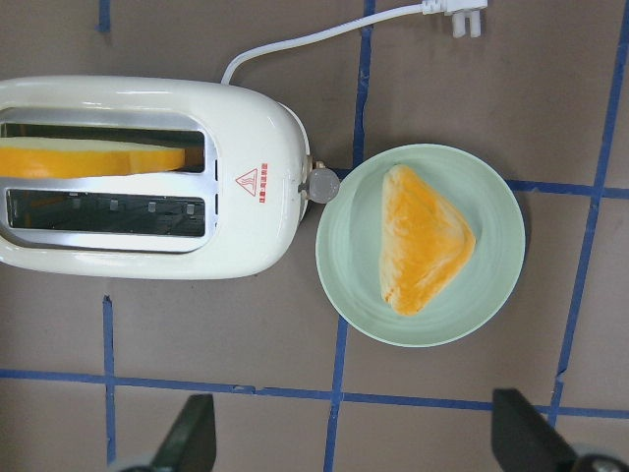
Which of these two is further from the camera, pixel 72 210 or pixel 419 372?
pixel 419 372

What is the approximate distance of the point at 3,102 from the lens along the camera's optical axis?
0.278 metres

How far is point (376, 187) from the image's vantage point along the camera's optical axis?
0.434m

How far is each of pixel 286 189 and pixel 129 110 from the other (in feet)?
0.353

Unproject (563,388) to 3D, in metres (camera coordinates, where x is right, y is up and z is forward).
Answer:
(0.262, -0.162, 0.484)

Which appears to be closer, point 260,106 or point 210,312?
point 260,106

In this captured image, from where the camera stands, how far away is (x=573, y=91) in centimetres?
42.3

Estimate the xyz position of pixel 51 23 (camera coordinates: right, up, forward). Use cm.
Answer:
(-24.5, 19.7, 42.0)

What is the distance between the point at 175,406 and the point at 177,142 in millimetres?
317

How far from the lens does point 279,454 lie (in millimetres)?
504

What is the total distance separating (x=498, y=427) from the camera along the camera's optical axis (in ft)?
0.464

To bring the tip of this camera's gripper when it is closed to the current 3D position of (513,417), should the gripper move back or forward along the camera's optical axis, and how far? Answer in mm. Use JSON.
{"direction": "back", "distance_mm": 30}

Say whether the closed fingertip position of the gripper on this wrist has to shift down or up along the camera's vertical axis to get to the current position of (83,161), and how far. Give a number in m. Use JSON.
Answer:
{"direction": "up", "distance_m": 0.094}

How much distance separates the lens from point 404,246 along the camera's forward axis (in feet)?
1.332

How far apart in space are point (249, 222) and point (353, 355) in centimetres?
24.4

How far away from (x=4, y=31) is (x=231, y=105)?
300 millimetres

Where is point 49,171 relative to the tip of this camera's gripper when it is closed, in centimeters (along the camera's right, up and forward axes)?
(-14.0, 8.9, 5.9)

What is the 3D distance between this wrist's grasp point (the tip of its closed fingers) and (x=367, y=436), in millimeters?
377

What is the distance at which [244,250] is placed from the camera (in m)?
0.296

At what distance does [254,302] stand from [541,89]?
343mm

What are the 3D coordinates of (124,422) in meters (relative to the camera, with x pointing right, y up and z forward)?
(-0.210, -0.204, 0.499)

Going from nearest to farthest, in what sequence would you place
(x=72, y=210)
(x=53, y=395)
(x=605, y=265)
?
(x=72, y=210)
(x=605, y=265)
(x=53, y=395)

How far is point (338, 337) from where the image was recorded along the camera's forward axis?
0.476 m

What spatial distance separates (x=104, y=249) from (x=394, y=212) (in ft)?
0.775

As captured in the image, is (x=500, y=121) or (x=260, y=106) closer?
(x=260, y=106)

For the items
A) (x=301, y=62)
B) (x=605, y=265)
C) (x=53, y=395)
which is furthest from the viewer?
(x=53, y=395)

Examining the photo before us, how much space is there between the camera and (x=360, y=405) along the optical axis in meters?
0.491
